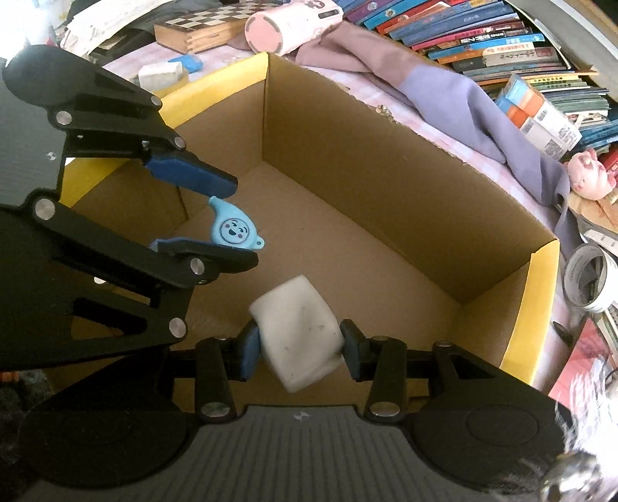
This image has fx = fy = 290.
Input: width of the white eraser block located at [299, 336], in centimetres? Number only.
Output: 3.8
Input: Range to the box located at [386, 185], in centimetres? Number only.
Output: 19.7
